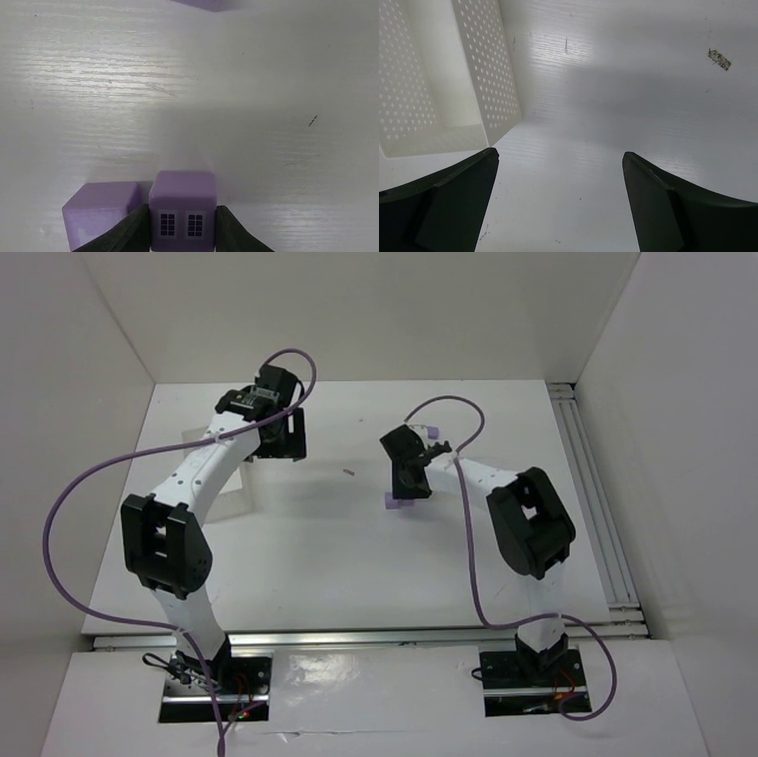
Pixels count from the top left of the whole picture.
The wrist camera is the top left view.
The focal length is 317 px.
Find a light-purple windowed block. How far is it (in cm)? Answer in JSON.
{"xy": [182, 210], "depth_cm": 13.6}
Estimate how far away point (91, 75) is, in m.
0.148
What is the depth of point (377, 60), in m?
0.144
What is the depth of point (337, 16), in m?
0.139
